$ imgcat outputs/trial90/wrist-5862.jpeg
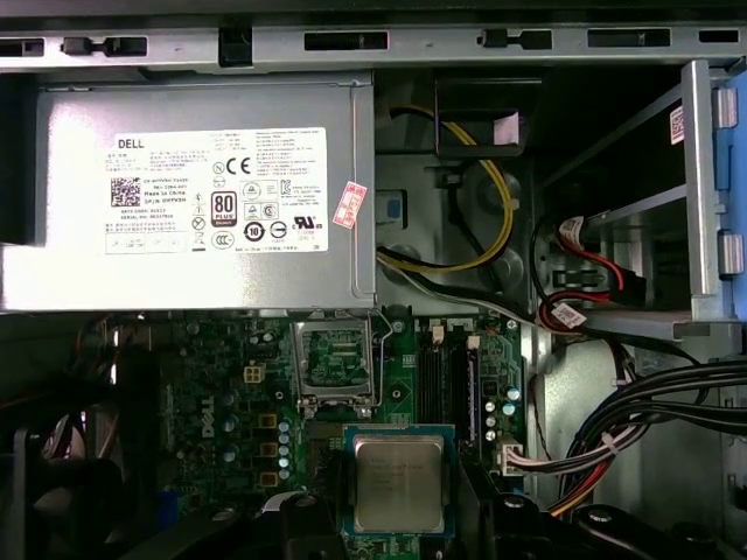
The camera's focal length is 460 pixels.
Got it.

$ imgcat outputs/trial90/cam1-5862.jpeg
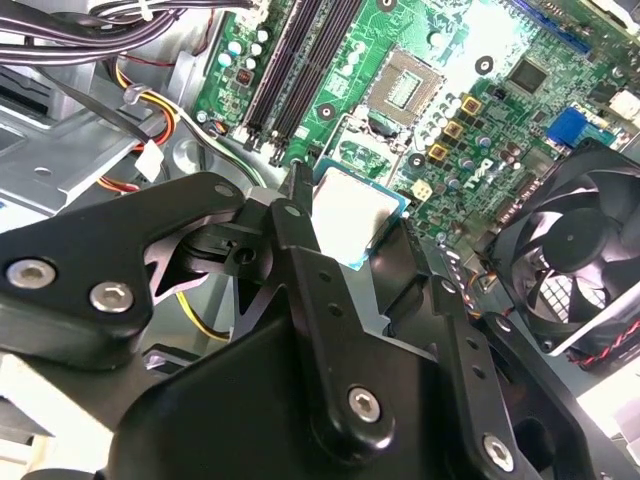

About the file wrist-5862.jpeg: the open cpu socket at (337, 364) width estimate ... 4.9 centimeters.
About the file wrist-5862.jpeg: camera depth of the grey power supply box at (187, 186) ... 15.7 centimeters.
